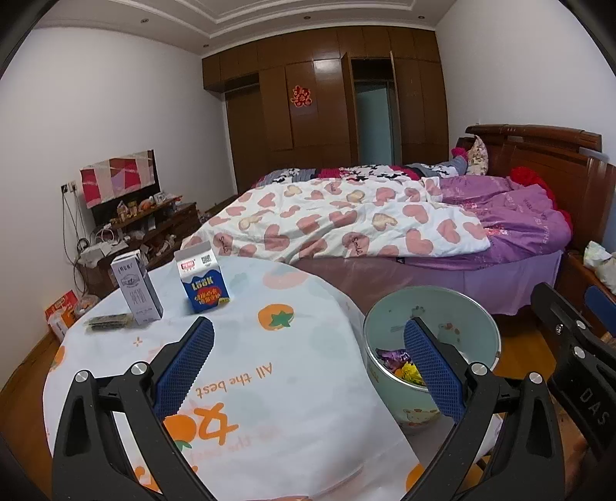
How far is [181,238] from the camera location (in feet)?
7.507

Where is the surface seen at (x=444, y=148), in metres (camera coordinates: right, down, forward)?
(1.953, -1.509, 2.779)

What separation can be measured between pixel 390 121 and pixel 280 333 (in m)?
4.190

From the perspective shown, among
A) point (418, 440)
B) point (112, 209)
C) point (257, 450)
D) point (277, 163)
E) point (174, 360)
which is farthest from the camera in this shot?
point (277, 163)

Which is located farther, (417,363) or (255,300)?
(255,300)

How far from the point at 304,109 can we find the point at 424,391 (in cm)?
348.2

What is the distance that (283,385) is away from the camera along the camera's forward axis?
240 millimetres

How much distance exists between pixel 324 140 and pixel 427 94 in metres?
1.694

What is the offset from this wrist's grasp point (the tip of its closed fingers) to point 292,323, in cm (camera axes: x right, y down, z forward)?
(-2.2, 6.6, 20.4)

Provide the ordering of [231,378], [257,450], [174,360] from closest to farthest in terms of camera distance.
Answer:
[174,360] → [257,450] → [231,378]

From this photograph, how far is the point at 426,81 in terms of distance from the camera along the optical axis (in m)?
2.390

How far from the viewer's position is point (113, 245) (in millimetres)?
1403

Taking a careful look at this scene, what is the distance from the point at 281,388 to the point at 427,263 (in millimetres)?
736

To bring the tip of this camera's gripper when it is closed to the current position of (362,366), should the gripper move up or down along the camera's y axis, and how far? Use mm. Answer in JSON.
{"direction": "down", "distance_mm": 98}

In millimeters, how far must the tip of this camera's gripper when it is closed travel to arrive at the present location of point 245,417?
170

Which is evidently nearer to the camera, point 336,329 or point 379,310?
point 336,329

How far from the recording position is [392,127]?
335.9 centimetres

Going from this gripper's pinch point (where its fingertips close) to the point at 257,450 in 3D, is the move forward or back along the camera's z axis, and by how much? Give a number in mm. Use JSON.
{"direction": "forward", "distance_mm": 34}

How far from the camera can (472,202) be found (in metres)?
1.097

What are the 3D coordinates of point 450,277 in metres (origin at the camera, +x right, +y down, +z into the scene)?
(0.540, 0.091, 0.789)

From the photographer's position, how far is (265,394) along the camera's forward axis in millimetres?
229

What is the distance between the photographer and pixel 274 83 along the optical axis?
278.8 centimetres

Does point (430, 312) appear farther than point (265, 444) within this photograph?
Yes

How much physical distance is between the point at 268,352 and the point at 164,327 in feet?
0.658

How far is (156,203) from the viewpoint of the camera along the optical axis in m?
1.947

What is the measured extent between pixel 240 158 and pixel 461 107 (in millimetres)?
3648

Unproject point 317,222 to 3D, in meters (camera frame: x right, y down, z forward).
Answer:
(0.035, -0.123, 0.931)
